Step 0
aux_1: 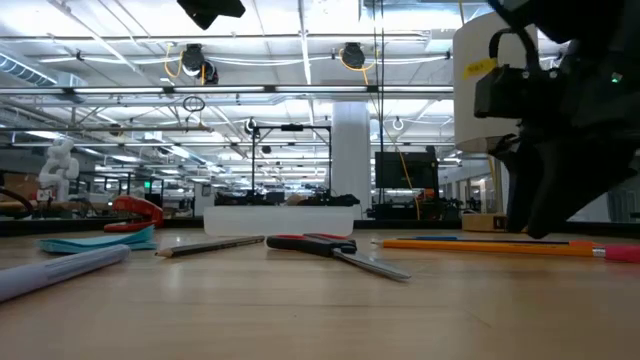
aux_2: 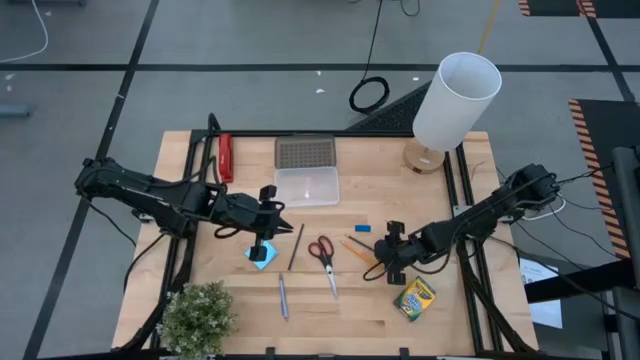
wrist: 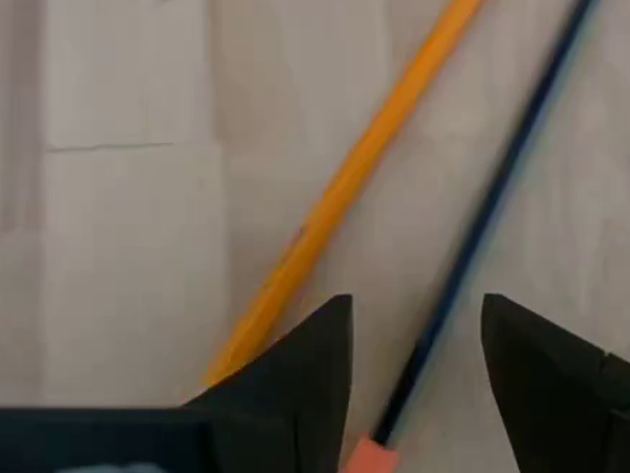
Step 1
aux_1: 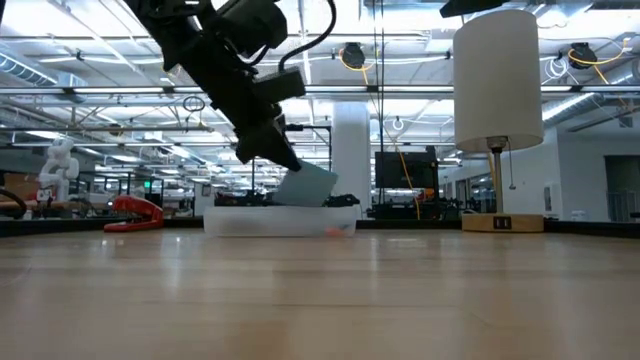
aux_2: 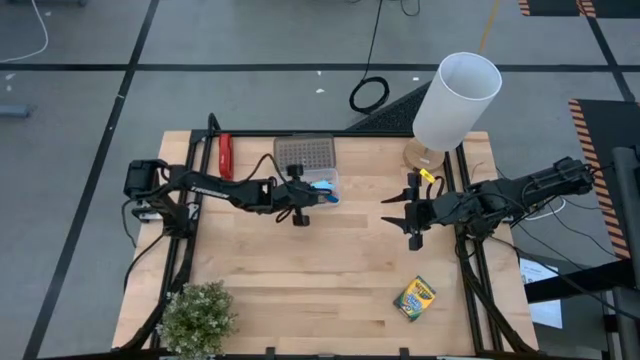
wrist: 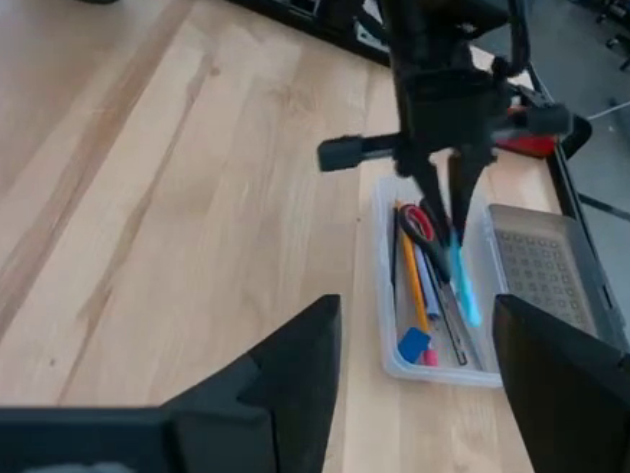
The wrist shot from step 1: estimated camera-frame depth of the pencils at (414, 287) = 0.435 m
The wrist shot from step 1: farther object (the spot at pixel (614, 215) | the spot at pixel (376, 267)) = the spot at pixel (614, 215)
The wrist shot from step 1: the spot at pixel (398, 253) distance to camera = 0.458 m
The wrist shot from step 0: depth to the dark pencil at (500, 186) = 0.123 m
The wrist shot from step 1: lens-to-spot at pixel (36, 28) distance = 0.479 m
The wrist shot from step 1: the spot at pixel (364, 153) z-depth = 0.334 m
